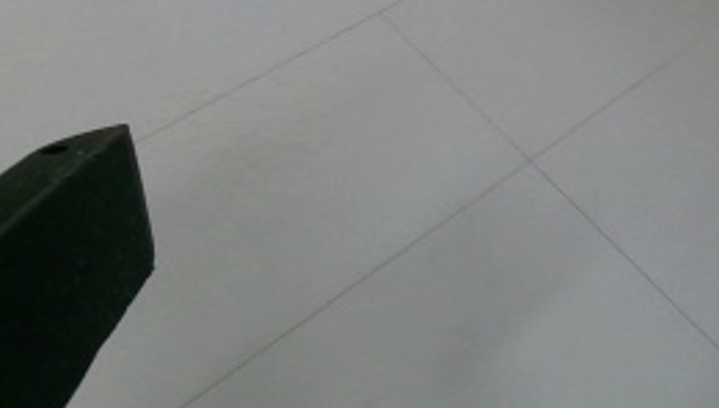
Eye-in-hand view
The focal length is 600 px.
please estimate depth for the spot at [199, 130]
[1] 481 millimetres [2] 228 millimetres
[2]
what is distance of the spot at [717, 97] to the camera
[1] 126 millimetres [2] 227 millimetres [3] 70 millimetres [4] 39 millimetres
[2]
What's the z-distance of the spot at [469, 332] from the camera?
[1] 363 millimetres [2] 187 millimetres
[2]
How far is the spot at [282, 15] from me, looking through this camera?
[1] 67 millimetres [2] 255 millimetres [3] 34 millimetres [4] 130 millimetres
[2]
